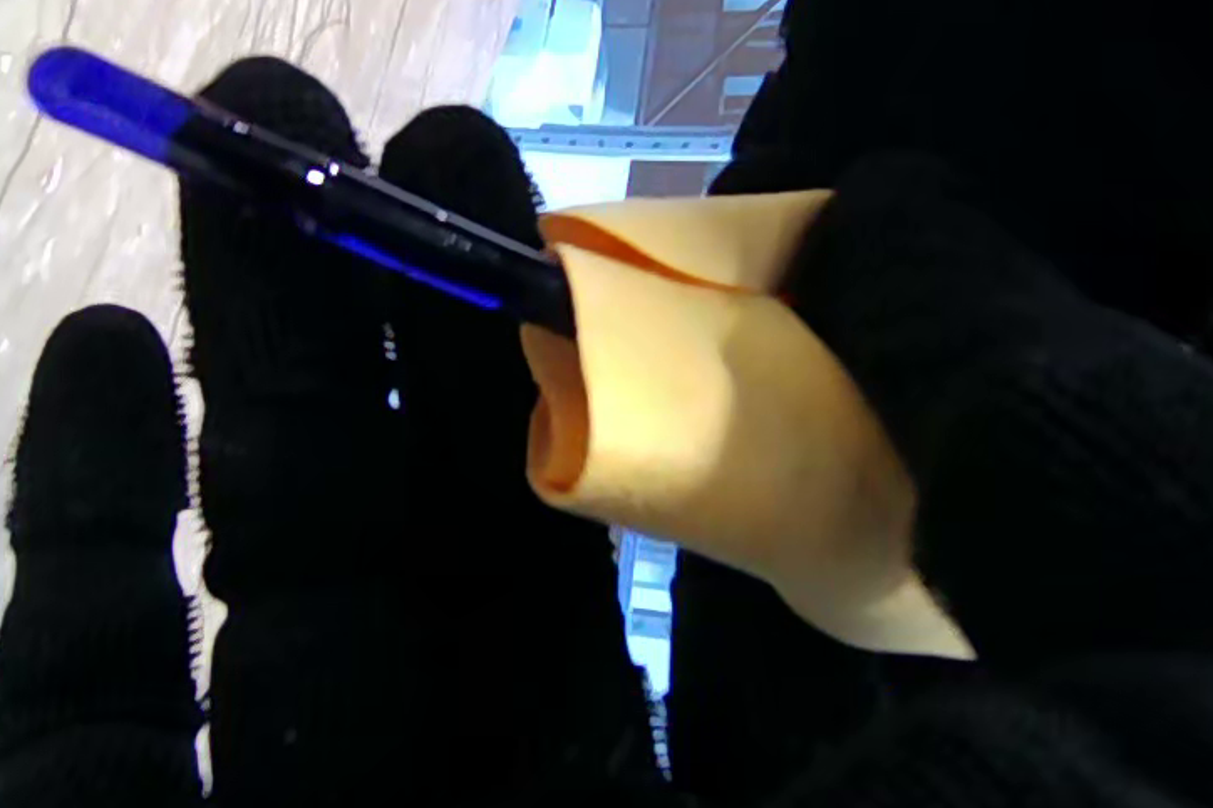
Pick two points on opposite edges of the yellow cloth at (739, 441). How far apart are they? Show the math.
True span ~ 2.9 cm
Opposite edges: (549, 501), (864, 402)
Apparent span = sqrt((864 - 549)**2 + (501 - 402)**2) = 330 px
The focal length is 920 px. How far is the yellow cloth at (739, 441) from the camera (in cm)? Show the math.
Distance from the camera = focal length * true span / apparent span = 920 * 2.9 / 330 = 8.1 cm
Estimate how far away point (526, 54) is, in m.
0.679
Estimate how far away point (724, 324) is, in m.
0.083
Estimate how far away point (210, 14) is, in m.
0.290
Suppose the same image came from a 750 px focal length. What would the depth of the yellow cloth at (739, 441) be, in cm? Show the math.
Distance from the camera = focal length * true span / apparent span = 750 * 2.9 / 330 = 6.6 cm
